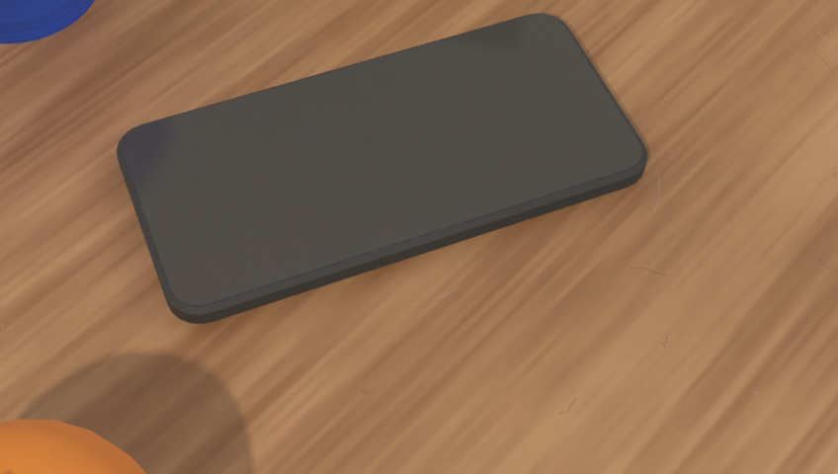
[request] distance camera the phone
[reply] About 0.387 m
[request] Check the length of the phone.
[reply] About 0.150 m
